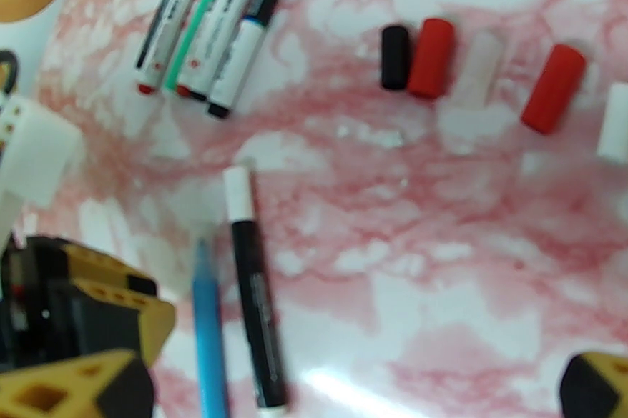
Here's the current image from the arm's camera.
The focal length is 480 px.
Looking from the camera, where would a wedge on the white cap @ (625,98) stop it from drifting sideways into the black pen @ (237,179), right or left? -> left
Were the wrist camera rolled upside down about its lens axis, would the red cap @ (561,75) show up to the left or right of the blue pen @ (205,301)? -> left
From the camera's perspective, is 'to the left of the blue pen @ (205,301)' a wrong description of where the white cap @ (625,98) is? -> yes
With the photo rotated by two full turns, is the black pen @ (237,179) to the left or right of the red cap @ (561,75)? -> left
Moving straight from the camera at a steady speed, which of the white cap @ (625,98) or the black pen @ (237,179) would be reached sooner? -> the white cap
